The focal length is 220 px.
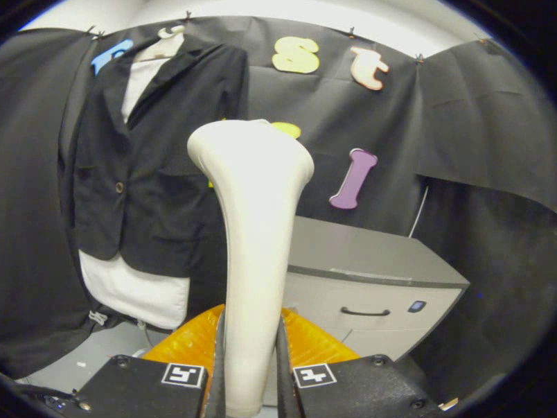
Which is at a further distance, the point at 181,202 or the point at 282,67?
the point at 282,67

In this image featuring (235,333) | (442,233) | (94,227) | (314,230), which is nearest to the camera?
(235,333)

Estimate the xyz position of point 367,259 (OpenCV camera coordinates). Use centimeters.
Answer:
(19.2, 12.0, 43.8)

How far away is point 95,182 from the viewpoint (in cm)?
37.7

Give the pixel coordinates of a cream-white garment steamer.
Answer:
(252, 242)

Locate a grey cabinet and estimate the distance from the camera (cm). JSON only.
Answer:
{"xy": [373, 277], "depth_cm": 37.0}

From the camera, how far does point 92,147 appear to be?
0.362 metres

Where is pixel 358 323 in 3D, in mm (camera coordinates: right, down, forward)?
(184, 281, 405)

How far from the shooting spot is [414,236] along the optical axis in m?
0.891

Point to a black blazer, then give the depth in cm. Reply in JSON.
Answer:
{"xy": [152, 160], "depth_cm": 38.5}

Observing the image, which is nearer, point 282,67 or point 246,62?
point 246,62

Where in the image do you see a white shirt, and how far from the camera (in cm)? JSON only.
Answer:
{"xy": [137, 288], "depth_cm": 40.6}

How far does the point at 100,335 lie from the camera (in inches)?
33.43

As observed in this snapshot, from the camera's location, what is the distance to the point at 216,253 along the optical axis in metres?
0.457

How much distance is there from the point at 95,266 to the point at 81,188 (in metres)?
0.224

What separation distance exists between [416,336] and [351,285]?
0.359 metres

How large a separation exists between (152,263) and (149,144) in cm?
28.4

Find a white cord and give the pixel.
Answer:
(419, 211)

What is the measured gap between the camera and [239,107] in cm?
42.0

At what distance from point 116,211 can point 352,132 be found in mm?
895

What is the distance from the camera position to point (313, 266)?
0.375 meters

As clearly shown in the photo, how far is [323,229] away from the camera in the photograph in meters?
0.597
